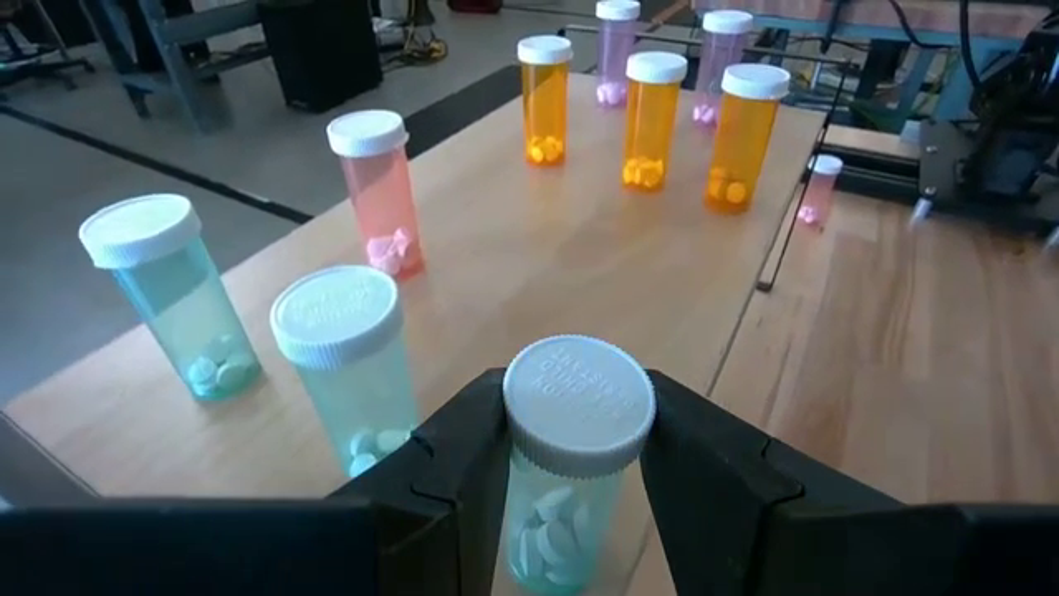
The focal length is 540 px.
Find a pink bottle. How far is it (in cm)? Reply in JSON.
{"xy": [366, 133], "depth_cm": 18.5}
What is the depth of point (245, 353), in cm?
17.6
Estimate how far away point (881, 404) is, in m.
0.349
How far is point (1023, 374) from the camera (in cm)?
36.4
